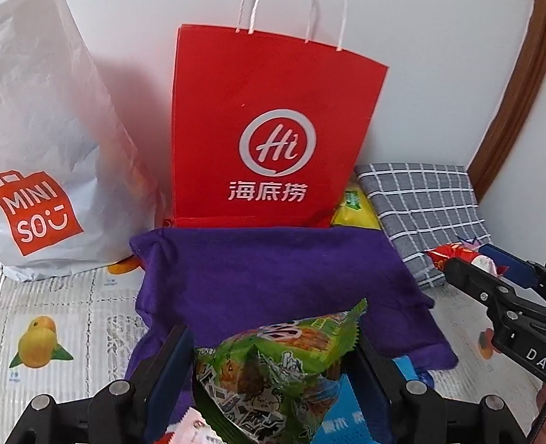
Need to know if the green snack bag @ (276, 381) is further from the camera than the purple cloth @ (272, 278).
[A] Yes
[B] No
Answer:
B
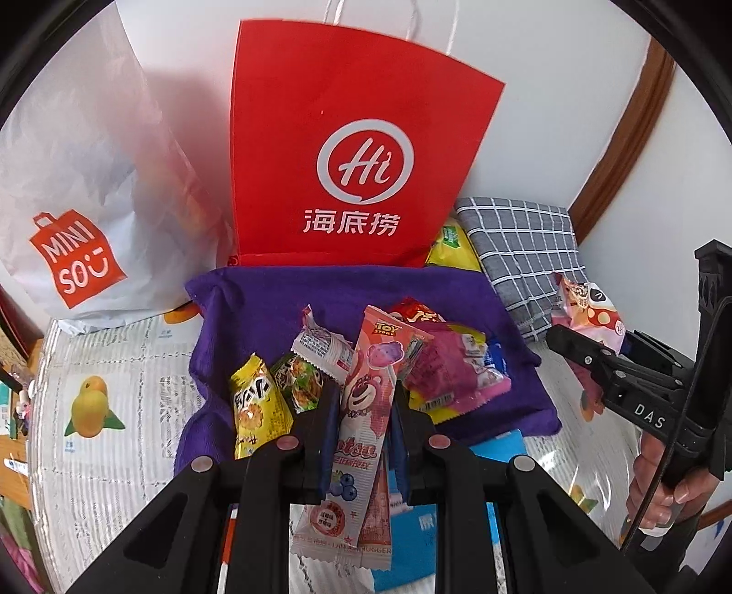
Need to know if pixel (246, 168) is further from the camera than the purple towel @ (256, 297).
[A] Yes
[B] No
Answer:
B
